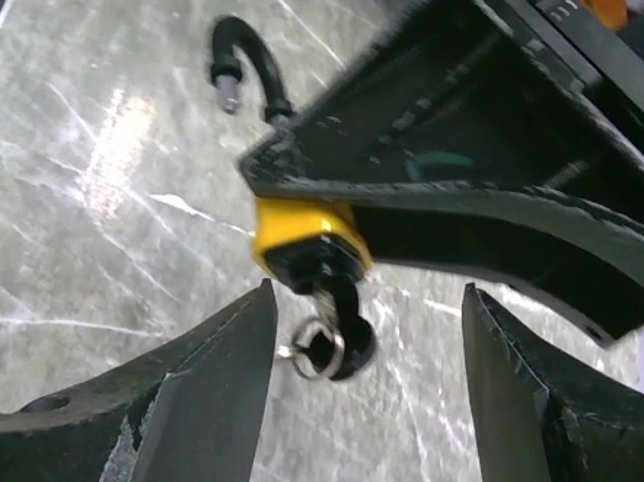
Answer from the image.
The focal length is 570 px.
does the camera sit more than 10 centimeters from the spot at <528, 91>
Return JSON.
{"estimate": true}
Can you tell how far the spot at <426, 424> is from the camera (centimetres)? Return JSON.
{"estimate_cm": 44.2}
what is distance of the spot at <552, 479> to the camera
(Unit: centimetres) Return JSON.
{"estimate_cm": 6.5}
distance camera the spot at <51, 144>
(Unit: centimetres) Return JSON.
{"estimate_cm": 32.5}
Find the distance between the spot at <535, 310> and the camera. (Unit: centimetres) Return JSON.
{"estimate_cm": 55.5}
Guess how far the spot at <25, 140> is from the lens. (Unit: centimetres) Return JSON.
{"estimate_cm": 31.8}
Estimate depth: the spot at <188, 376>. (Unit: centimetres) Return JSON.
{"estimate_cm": 9.3}
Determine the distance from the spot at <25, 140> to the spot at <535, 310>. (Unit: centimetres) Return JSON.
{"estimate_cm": 45.6}
